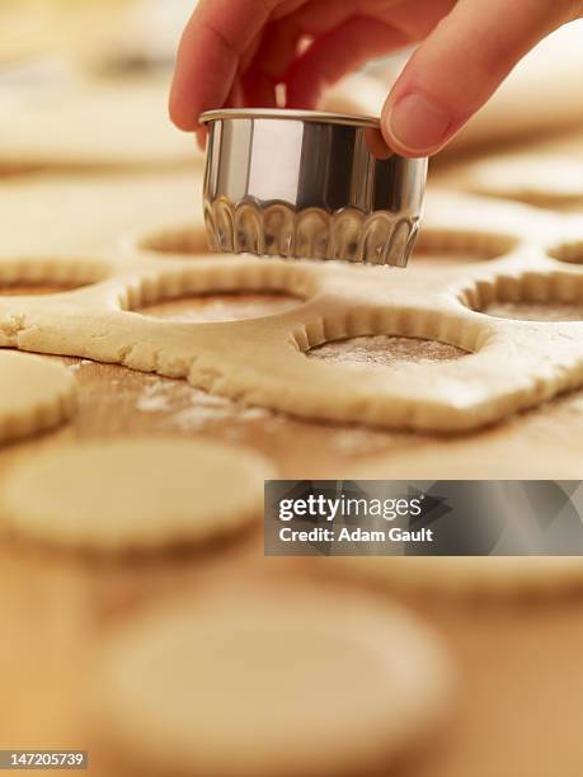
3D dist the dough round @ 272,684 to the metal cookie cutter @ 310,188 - 17.2 centimetres
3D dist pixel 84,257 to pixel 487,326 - 15.0 centimetres
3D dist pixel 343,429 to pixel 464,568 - 7.1 centimetres
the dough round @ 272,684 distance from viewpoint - 26.8 centimetres
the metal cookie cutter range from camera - 40.2 centimetres
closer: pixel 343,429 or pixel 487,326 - pixel 343,429
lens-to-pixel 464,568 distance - 29.5 centimetres
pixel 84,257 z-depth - 49.5 centimetres
